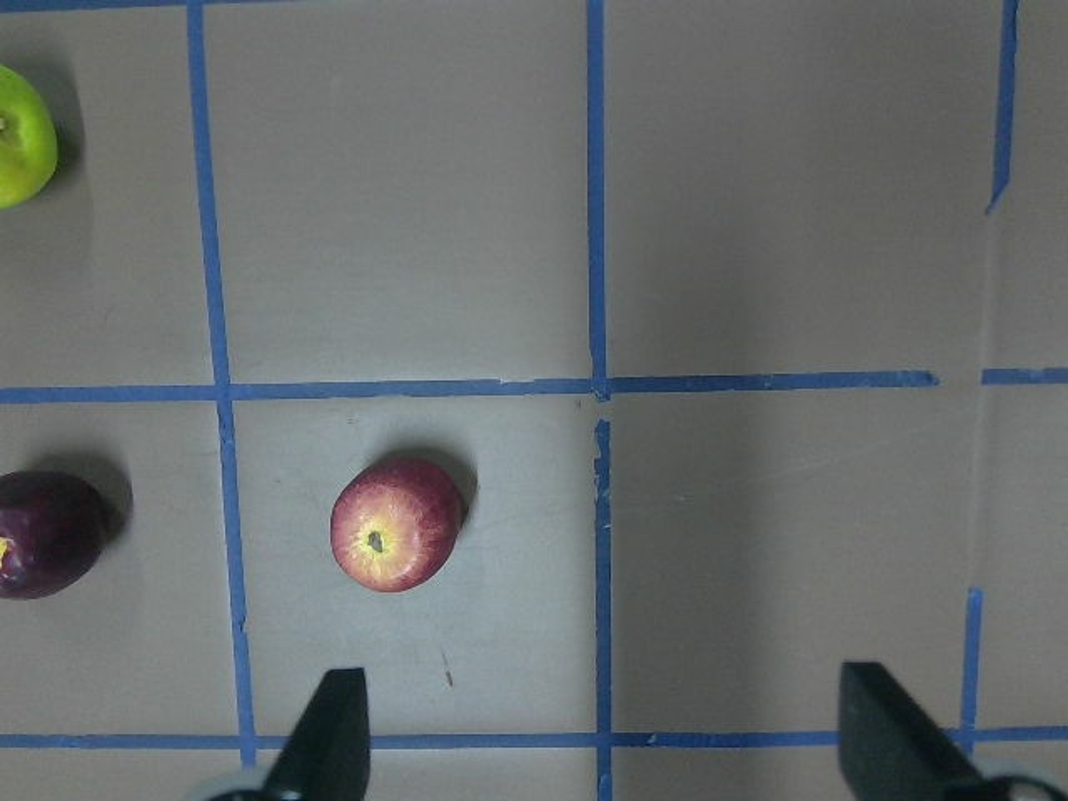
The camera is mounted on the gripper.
How far should the jaws open to grab the red apple at pixel <397, 516>?
Roughly 8.0 cm
the depth at the red apple at pixel <397, 516>?
Roughly 43.7 cm
what is distance of the green apple at pixel <27, 132> to the camera
Roughly 43.2 cm
